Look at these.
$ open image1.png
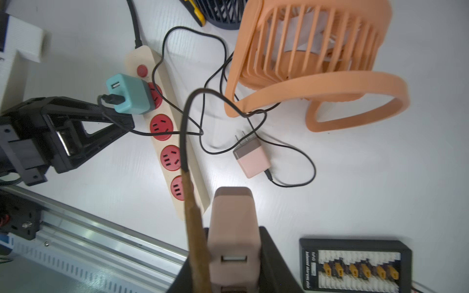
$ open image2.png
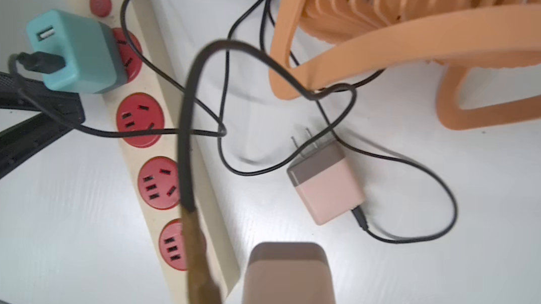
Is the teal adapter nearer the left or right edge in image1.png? left
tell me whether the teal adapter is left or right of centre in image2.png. left
